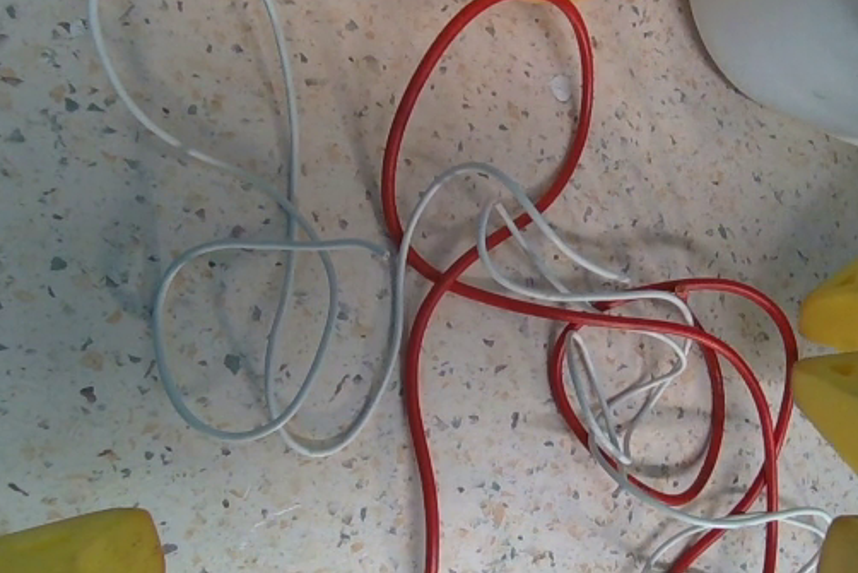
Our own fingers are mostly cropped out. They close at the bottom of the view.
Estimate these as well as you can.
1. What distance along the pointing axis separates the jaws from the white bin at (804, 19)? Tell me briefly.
12.5 cm in the pointing direction.
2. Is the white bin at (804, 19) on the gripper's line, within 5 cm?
No.
